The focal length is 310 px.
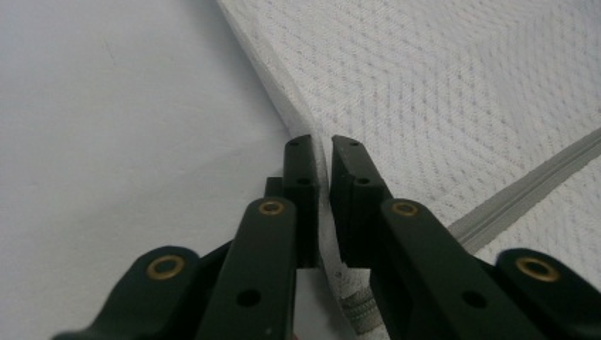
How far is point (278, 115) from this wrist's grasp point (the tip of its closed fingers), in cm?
2.1

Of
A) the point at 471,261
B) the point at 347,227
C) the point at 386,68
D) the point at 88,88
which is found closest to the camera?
the point at 471,261

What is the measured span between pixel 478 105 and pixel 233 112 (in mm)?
111

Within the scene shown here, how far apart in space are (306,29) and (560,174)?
0.435ft

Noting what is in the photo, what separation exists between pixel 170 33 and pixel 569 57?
19.9cm

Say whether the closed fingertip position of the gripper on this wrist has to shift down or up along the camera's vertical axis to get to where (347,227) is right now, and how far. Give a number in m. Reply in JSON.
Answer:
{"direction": "down", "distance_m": 0.020}

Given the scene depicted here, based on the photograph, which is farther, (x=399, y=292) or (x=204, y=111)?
(x=204, y=111)

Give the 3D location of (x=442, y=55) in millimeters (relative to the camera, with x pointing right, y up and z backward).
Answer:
(67, 54, -145)

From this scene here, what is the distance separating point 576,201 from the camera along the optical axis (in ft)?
0.449

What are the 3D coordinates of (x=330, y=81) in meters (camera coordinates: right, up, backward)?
(0.013, 0.037, -0.128)

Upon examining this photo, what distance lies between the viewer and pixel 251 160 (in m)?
0.112

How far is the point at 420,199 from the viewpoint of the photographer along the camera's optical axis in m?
0.113

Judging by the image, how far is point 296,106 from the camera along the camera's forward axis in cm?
10.5

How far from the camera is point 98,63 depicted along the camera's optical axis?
4.32 inches

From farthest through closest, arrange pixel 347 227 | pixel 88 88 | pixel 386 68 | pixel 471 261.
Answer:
pixel 386 68 → pixel 88 88 → pixel 347 227 → pixel 471 261

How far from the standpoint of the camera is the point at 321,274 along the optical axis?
94 millimetres

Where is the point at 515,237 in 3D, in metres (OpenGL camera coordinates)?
(0.081, -0.025, -0.115)

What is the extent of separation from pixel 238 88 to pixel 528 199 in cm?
12.4

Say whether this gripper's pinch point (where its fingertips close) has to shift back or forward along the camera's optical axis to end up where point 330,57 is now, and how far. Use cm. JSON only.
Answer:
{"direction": "forward", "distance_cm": 2.3}

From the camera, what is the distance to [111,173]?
0.101 meters

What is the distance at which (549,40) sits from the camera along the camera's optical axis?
0.539ft

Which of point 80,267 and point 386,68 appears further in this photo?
point 386,68

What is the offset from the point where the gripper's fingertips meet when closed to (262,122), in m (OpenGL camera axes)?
(-0.019, 0.013, -0.009)

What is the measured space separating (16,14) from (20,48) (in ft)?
0.045

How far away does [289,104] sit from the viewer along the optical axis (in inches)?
4.23

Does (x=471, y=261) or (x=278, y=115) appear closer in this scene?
(x=471, y=261)

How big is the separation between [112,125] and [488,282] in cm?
11.6
